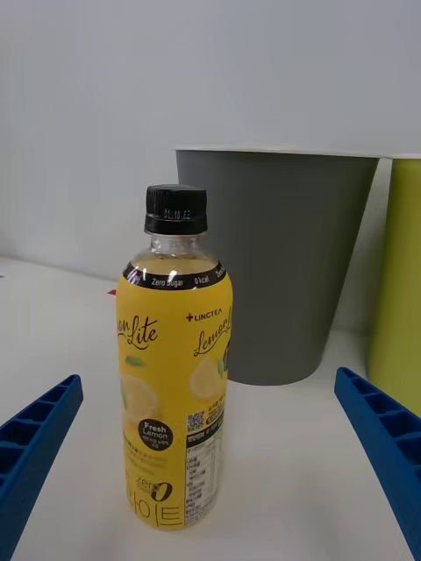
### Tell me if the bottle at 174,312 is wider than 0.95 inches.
yes

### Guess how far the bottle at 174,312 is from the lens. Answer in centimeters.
15.9

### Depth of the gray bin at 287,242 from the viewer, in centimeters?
28.7

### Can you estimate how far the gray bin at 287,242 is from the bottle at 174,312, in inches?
6.2

